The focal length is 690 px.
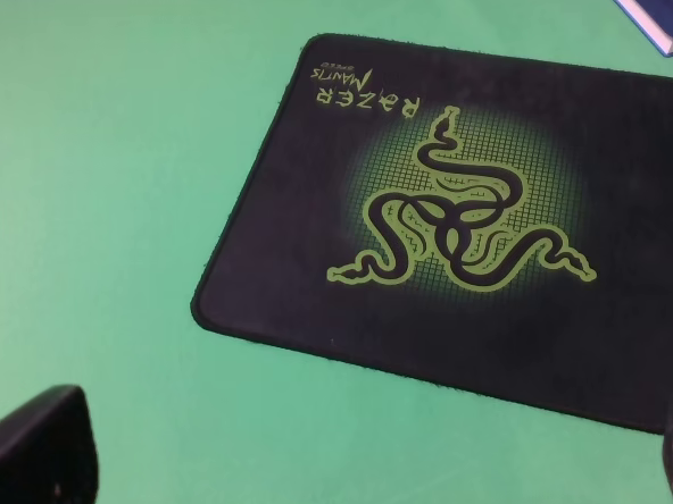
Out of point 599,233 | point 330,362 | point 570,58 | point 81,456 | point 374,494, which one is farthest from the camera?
point 570,58

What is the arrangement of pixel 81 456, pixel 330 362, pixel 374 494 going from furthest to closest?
pixel 330 362 → pixel 374 494 → pixel 81 456

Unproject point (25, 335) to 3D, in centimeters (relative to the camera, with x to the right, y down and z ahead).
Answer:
(-17.7, 4.8, 40.1)

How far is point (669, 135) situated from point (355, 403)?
26.6cm

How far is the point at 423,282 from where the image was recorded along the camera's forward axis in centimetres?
39.7

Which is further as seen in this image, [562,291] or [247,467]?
[562,291]

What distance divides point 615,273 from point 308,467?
0.664ft

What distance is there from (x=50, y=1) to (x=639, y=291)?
48.1 centimetres

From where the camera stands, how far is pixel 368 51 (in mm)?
500

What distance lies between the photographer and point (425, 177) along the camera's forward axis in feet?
1.430

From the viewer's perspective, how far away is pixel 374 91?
1.571 ft

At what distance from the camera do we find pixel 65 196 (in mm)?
451

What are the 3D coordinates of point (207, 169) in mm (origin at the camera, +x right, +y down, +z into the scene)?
(-84, -54, 454)

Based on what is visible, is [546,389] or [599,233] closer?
[546,389]

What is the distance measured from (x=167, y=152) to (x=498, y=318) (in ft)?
0.794

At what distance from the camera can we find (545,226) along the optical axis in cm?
41.0

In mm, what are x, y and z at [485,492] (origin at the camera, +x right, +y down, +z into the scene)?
(73, 117, 336)

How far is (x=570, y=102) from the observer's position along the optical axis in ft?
1.510

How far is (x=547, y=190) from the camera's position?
42.4 cm

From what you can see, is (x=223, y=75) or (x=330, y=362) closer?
(x=330, y=362)

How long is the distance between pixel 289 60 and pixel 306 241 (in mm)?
157

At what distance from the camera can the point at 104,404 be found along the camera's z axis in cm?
37.3

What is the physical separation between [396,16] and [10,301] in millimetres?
329
